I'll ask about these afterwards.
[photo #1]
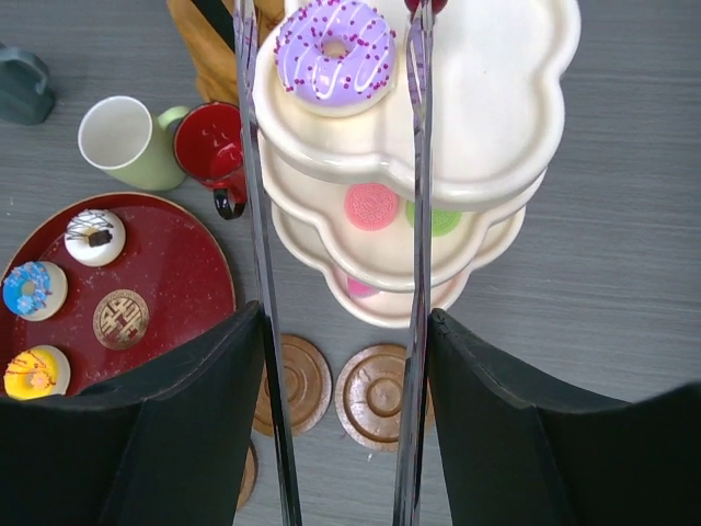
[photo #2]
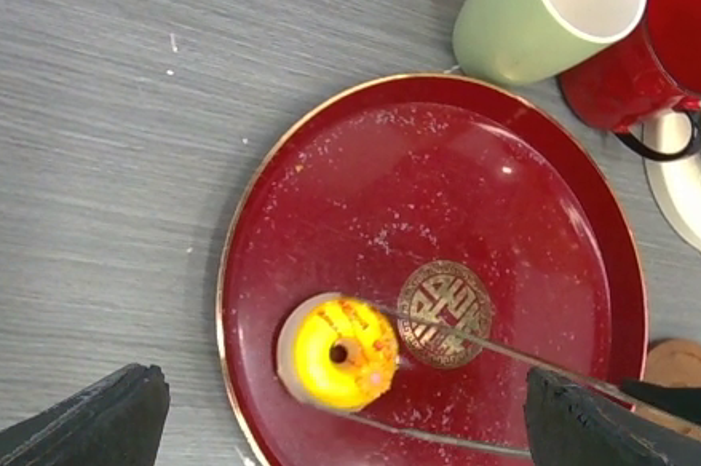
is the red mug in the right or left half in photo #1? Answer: Left
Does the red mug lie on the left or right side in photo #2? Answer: Right
